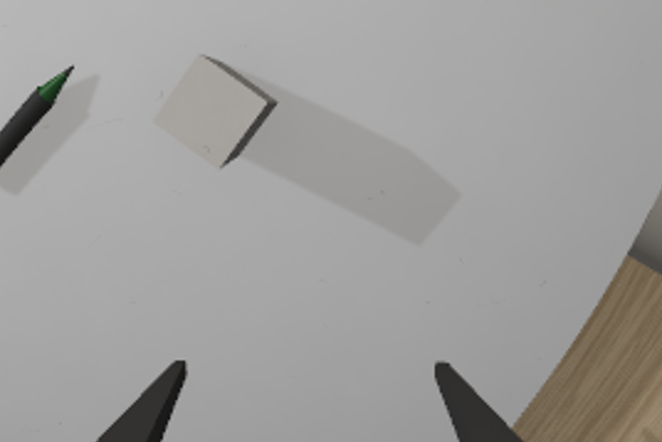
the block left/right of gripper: Left
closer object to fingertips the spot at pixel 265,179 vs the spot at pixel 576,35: The spot at pixel 265,179
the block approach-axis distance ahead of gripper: 62 mm
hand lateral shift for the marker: Left 148 mm
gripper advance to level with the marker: 98 mm
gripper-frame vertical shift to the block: Up 71 mm
